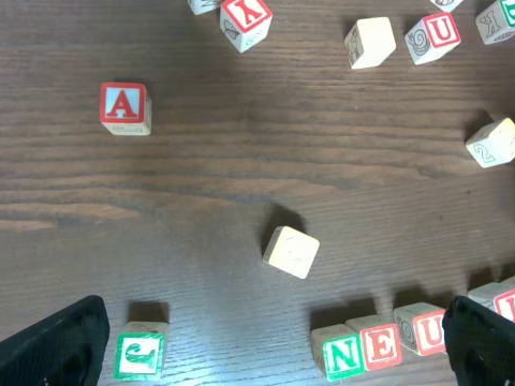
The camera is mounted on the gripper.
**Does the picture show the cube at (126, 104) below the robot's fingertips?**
no

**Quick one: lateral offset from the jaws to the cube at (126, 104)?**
10.2 cm to the left

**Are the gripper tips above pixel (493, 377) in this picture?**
yes

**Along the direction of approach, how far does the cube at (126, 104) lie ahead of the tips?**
17.3 cm

